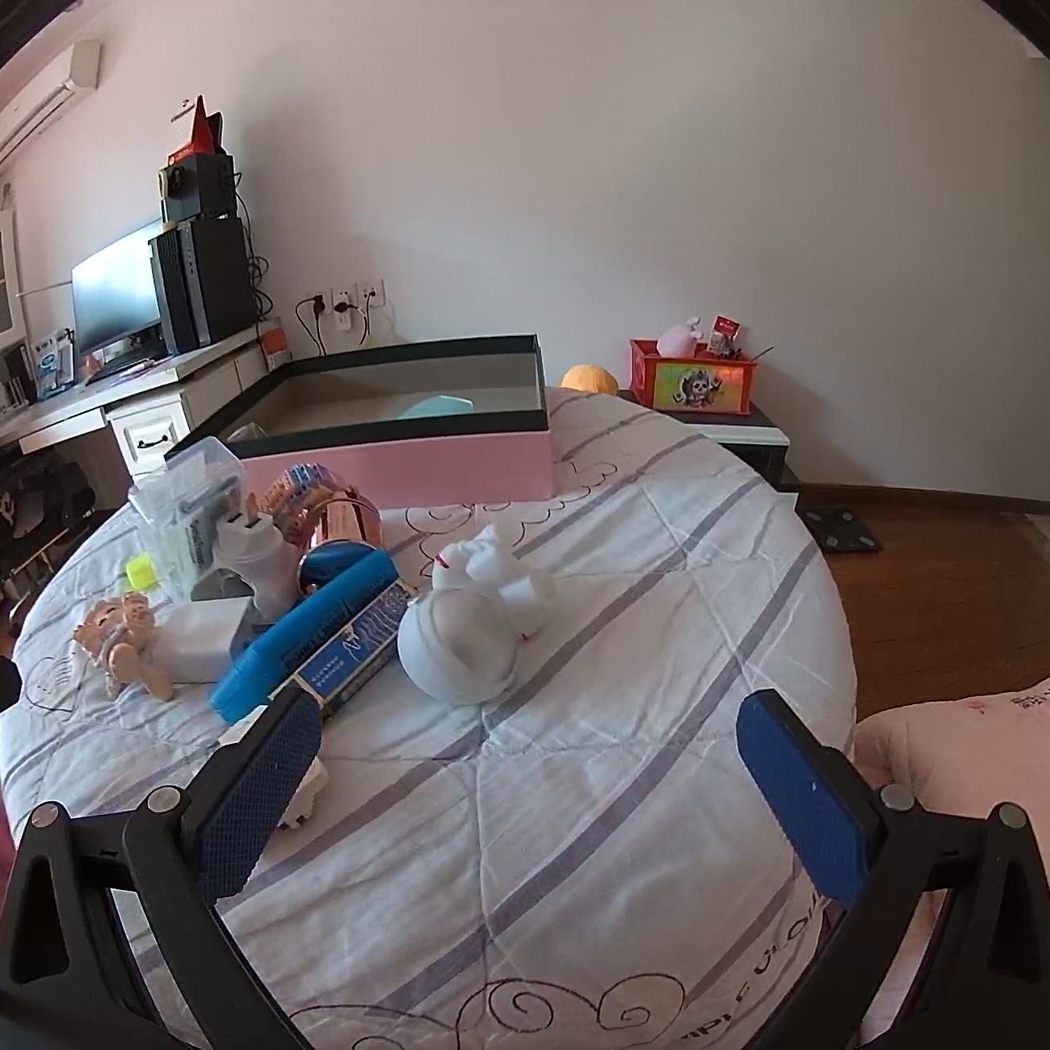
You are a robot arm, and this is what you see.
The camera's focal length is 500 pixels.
How wide must the gripper open to fit around the white plush toy seen at 460,632? (in cm) A rough figure will do.
=> In reality, the white plush toy seen at 460,632 is 4 cm wide.
From the image, estimate how long the white plush toy seen at 460,632 really is. (in cm) A rough figure will do.
=> Judging from the image, the white plush toy seen at 460,632 is about 6 cm long.
checking depth order, the red box or the white plush toy seen at 460,632 nearer the camera?
=> Of the two, the red box and the white plush toy seen at 460,632, the one nearest the camera is the white plush toy.
